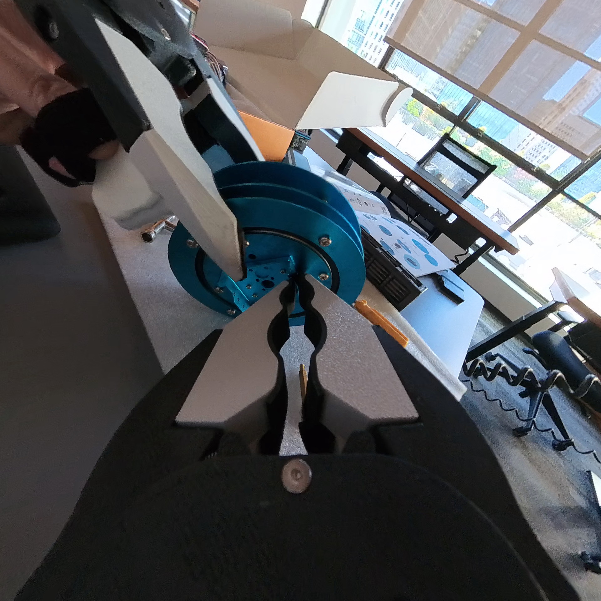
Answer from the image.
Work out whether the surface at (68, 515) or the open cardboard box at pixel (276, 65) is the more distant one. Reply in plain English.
For the surface at (68, 515) versus the open cardboard box at pixel (276, 65), the deeper object is the open cardboard box at pixel (276, 65).
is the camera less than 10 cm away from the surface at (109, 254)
No
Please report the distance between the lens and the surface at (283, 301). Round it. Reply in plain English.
The estimated depth of the surface at (283, 301) from the camera is 11 cm.
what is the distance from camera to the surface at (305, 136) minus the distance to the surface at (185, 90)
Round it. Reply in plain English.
Measured from the camera, the surface at (305, 136) sits behind the surface at (185, 90) by 52 cm.
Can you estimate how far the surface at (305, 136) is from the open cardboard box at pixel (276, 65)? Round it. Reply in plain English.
The segment joining the open cardboard box at pixel (276, 65) and the surface at (305, 136) has a length of 15 cm.
